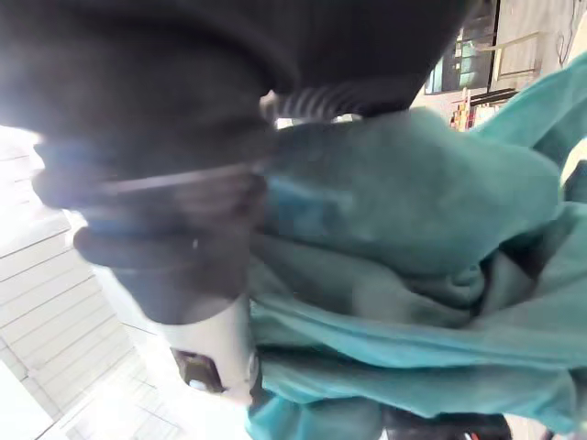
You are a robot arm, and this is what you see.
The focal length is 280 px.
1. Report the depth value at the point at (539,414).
Approx. 0.077 m.
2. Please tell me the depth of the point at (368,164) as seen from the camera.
Approx. 0.079 m.
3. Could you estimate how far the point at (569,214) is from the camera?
Approx. 0.097 m.
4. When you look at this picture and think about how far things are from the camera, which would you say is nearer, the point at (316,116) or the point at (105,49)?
The point at (105,49).
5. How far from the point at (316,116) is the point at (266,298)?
Approx. 0.053 m.
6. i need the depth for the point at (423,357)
Approx. 0.076 m.
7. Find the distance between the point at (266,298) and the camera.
Approx. 0.084 m.
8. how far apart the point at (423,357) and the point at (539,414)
Approx. 0.039 m.
